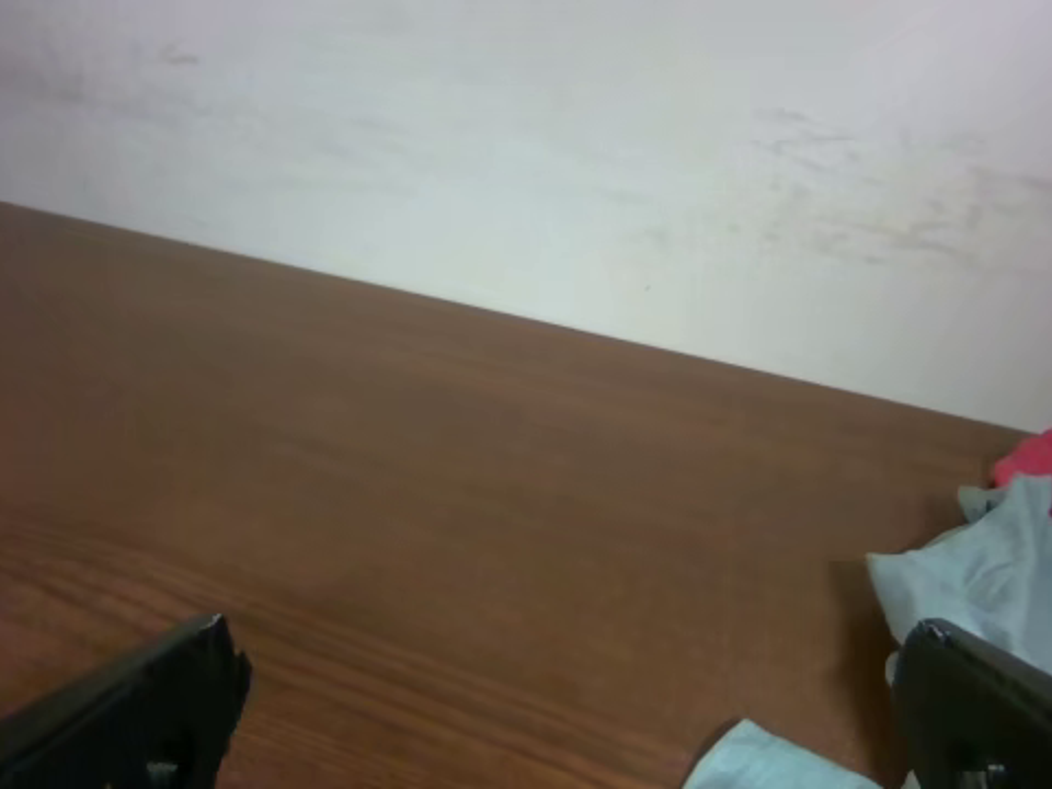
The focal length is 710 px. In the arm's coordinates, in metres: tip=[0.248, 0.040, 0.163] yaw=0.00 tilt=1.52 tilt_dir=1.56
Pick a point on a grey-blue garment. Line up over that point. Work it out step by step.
Grey-blue garment: pixel (996, 579)
Spot straight below the gripper: below the picture
Offset right in the picture ≈ 0.237 m
Offset up in the picture ≈ 0.204 m
Picture right, in the arm's axes = (cos(yaw), sin(yaw)) = (cos(0.00), sin(0.00)) = (1.000, 0.000)
Picture up, in the arm's axes = (-sin(yaw), cos(yaw)) = (0.000, 1.000)
Move = offset right · picture right + offset up · picture up = 0.237 · (1.000, 0.000) + 0.204 · (0.000, 1.000) = (0.237, 0.204) m
Goal = tip + move = (0.248, 0.040) + (0.237, 0.204) = (0.485, 0.244) m
Distance to move = √(0.237² + 0.204²) = 0.313 m
Lined up to begin with (within 0.02 m)? 0.313 ≥ 0.02, so no
